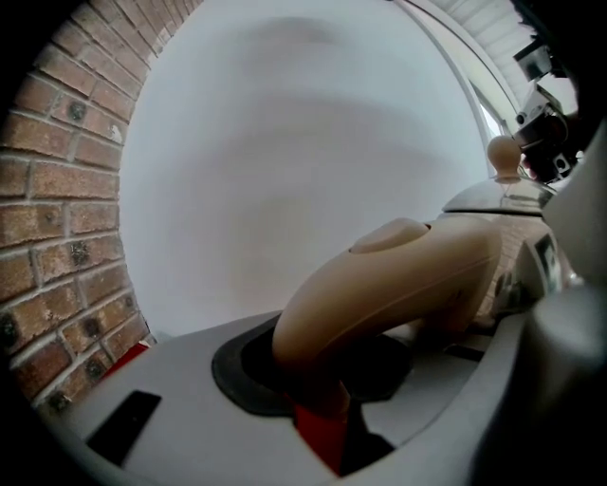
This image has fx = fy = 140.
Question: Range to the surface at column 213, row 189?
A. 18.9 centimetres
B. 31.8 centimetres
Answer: A. 18.9 centimetres

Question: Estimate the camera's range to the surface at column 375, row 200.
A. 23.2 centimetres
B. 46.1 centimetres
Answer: A. 23.2 centimetres

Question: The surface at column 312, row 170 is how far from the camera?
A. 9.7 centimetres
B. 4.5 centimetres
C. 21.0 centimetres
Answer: C. 21.0 centimetres

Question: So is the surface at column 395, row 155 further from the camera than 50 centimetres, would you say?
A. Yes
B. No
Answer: B. No

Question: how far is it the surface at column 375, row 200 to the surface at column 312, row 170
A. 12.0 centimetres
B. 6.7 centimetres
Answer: A. 12.0 centimetres

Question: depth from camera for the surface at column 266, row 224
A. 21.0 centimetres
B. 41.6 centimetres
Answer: A. 21.0 centimetres

